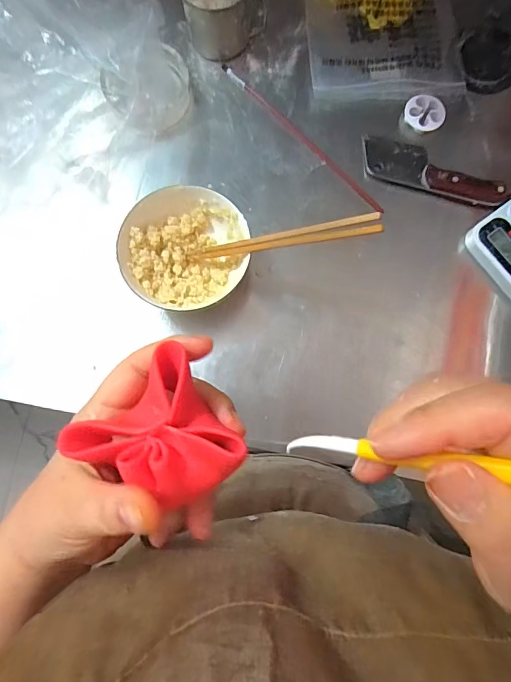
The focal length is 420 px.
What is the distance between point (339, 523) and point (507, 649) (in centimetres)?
8.4

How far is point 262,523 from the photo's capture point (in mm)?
229

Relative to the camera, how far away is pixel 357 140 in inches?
20.97

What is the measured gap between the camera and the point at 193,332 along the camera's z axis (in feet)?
1.594

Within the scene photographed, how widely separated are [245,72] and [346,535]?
56.0cm

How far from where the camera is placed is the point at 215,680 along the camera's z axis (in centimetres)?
11.9

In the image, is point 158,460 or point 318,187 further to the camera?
point 318,187

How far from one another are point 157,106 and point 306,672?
54.4 cm

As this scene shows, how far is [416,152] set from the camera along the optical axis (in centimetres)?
52.1

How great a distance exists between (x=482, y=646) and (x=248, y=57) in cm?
63.1

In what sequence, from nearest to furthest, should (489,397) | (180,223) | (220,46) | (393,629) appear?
(489,397)
(393,629)
(180,223)
(220,46)

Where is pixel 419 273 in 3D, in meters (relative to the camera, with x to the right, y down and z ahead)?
(0.194, -0.080, 0.497)

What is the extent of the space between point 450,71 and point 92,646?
0.673m

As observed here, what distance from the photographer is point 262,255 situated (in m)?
0.498

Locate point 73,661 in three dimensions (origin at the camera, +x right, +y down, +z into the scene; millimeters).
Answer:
(-68, 119, 157)

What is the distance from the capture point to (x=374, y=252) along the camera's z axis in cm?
50.0

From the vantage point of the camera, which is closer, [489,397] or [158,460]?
[489,397]

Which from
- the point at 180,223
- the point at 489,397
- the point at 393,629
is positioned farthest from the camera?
the point at 180,223

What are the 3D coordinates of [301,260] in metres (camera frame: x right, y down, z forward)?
(0.054, -0.096, 0.501)

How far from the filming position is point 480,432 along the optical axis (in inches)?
4.82

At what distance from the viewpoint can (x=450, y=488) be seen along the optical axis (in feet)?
0.405

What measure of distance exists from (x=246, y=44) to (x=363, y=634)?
63.2 centimetres

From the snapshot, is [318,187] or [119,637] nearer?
[119,637]
